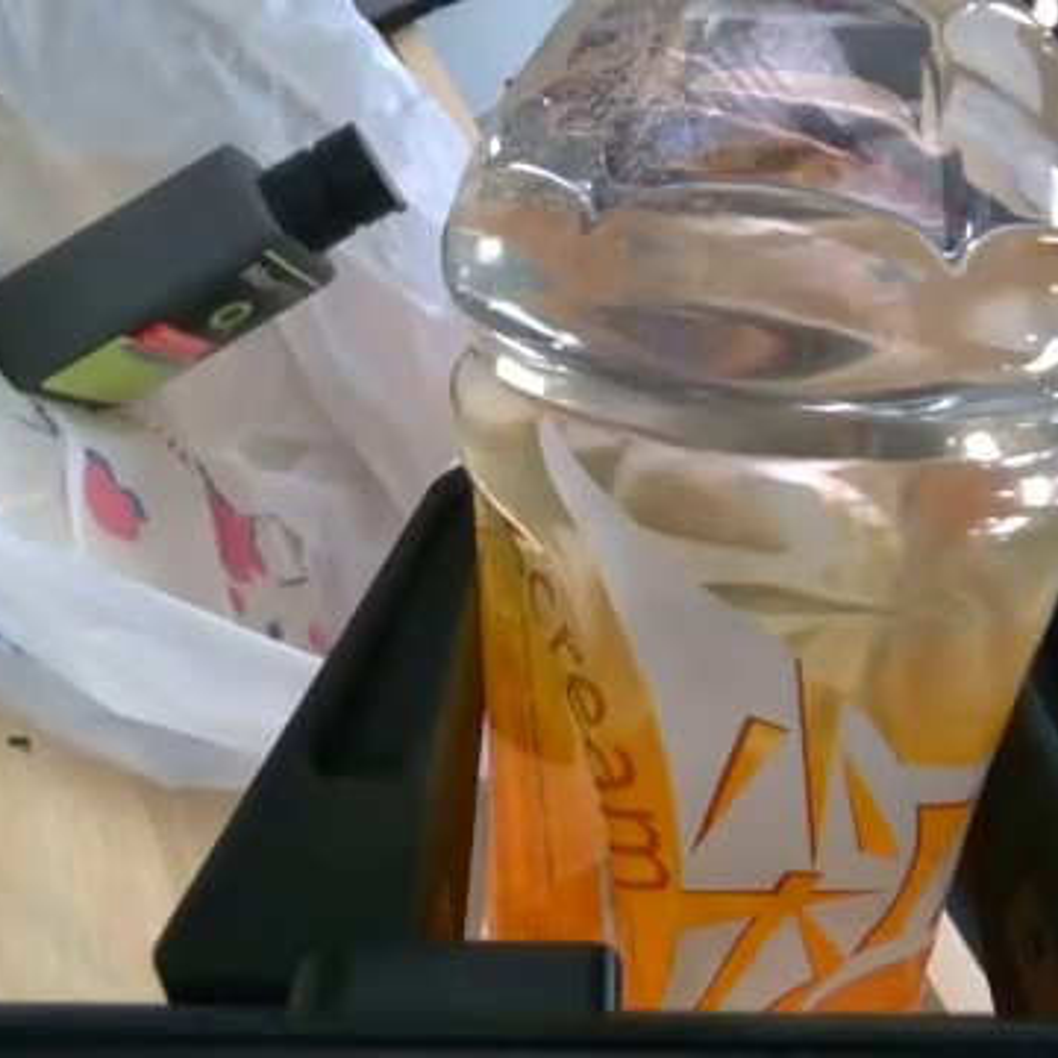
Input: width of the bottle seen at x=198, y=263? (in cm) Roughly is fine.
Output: 5 centimeters
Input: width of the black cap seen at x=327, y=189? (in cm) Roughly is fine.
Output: 3 centimeters
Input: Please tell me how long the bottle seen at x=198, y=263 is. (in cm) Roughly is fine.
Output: 12 centimeters
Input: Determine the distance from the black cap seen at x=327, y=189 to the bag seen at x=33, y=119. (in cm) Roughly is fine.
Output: 11 centimeters
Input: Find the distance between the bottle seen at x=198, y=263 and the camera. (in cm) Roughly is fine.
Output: 27 centimeters
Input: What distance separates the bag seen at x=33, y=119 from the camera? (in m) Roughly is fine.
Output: 0.32 meters
